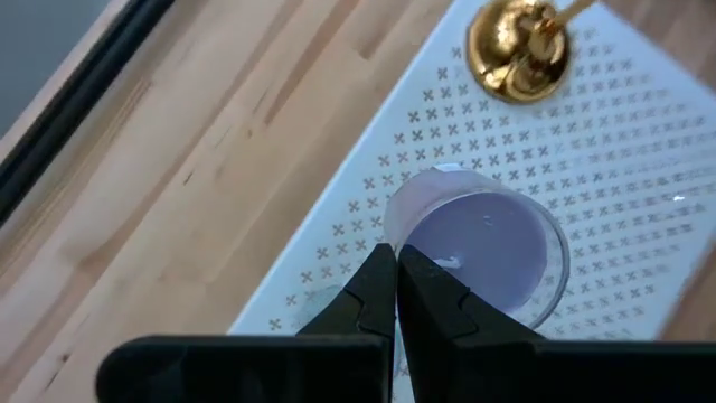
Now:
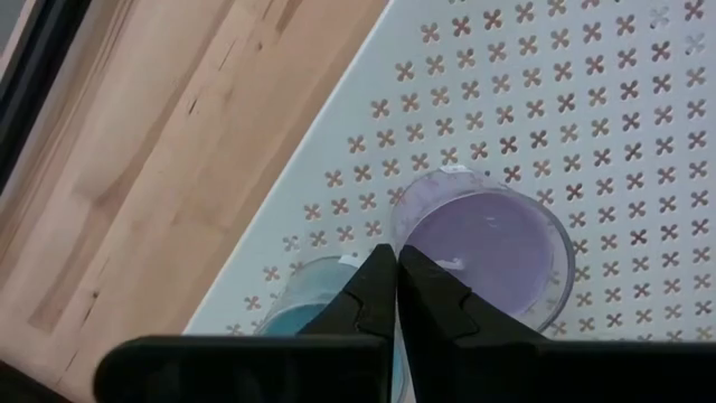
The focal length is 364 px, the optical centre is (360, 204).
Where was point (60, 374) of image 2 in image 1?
out of view
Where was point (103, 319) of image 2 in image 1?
[69, 383]
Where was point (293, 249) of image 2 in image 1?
[307, 281]
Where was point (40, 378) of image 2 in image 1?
out of view
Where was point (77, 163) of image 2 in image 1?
[68, 227]
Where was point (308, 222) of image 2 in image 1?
[319, 261]
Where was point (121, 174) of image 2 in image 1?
[112, 236]
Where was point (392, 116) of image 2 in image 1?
[376, 190]
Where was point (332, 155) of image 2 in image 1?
[337, 215]
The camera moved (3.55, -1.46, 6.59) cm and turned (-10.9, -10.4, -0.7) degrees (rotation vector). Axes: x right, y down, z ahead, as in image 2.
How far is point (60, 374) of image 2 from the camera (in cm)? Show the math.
Match in image 1: out of view, so can't triangulate
Estimated depth ≈ 34.7 cm
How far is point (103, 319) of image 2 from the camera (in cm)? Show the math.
Match in image 1: (69, 383)
Lens distortion: small
Without the rotation = (69, 383) rotated by (10.9, 10.4, 0.7) degrees = (177, 287)
Shift in x = 177 − 103 = 74 px
Pixels from centre = 177 − 360 = -183 px
Depth = (focal length × move right − pixels from centre × move ahead) / shift = (364 × 3.55 − (-183) × 6.59) / 74 = (1292.2 − (-1205.97)) / 74 = 2498.17 / 74 = 33.8 cm
